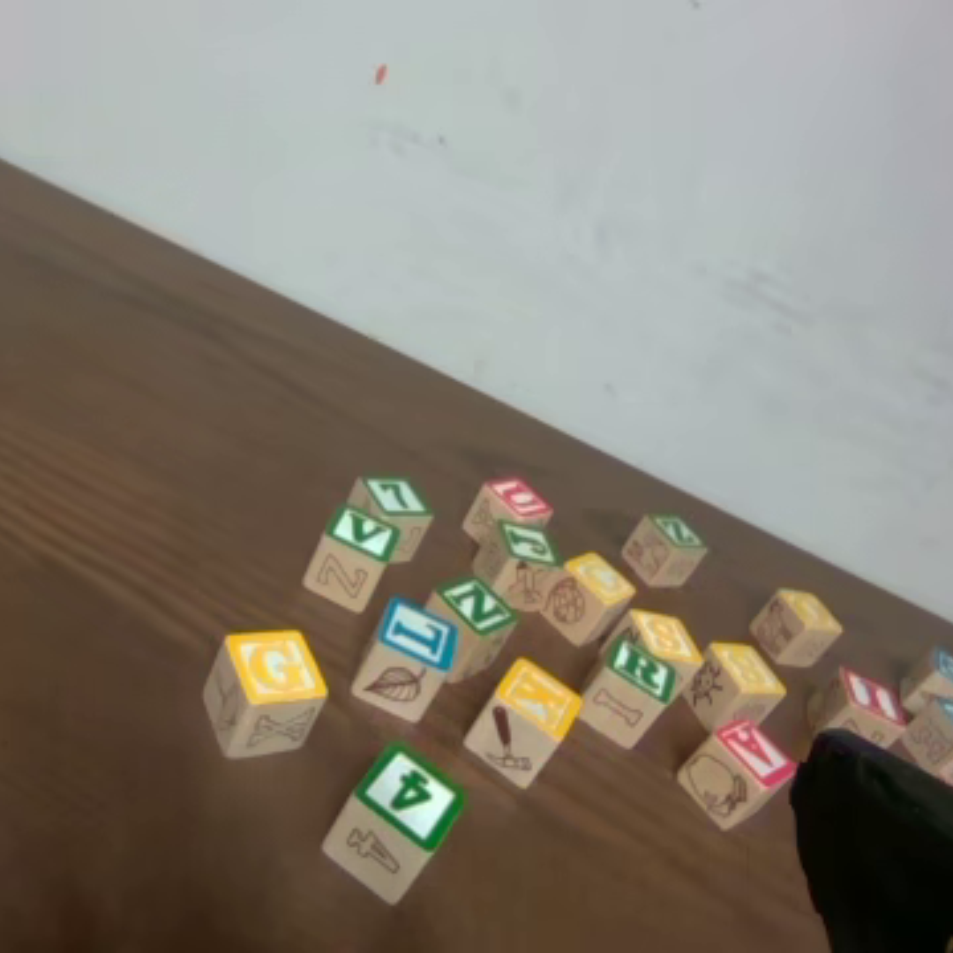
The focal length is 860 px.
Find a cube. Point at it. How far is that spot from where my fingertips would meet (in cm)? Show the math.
Where the fingertips would meet: at (365, 781), depth ≈ 9.5 cm
Cube: at (266, 689), depth ≈ 28.3 cm
Ahead = object depth - fingertip depth = 28.3 - 9.5 = 18.8 cm
Right of the fingertips ≈ -3.5 cm
Down from the fingertips ≈ 3.6 cm
Total distance = √(ahead² + right² + down²) = √(18.8² + (-3.5)² + 3.6²) = 19.5 cm
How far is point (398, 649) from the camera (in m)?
0.32
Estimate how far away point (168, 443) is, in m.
0.43
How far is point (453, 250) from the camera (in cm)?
59.3
